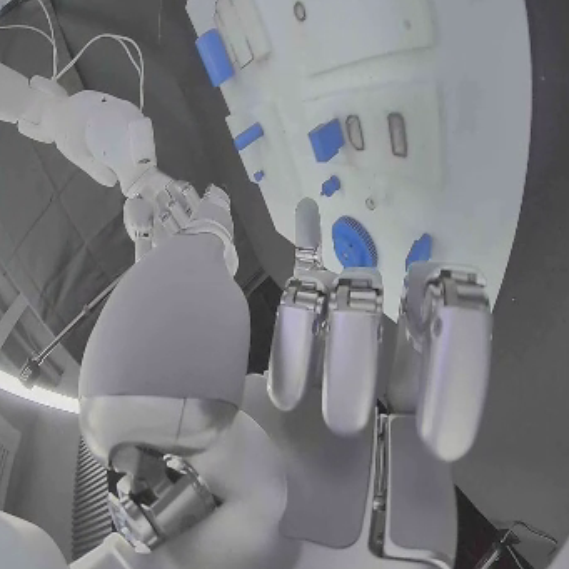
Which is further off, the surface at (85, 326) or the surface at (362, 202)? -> Of the surface at (85, 326) and the surface at (362, 202), the one sitting further away is the surface at (85, 326).
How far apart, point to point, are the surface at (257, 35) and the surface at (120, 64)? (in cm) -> Between the surface at (257, 35) and the surface at (120, 64), the distance is 96.4 cm.
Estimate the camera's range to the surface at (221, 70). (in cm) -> From the viewpoint of this photo, the surface at (221, 70) is 22.8 cm away.
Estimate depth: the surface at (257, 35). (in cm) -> The z-distance from the camera to the surface at (257, 35) is 15.9 cm.
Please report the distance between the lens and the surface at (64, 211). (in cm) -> Looking through the camera, the surface at (64, 211) is about 75.6 cm away.
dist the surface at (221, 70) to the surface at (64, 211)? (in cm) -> Straight-line distance, the surface at (221, 70) to the surface at (64, 211): 113.7 cm.
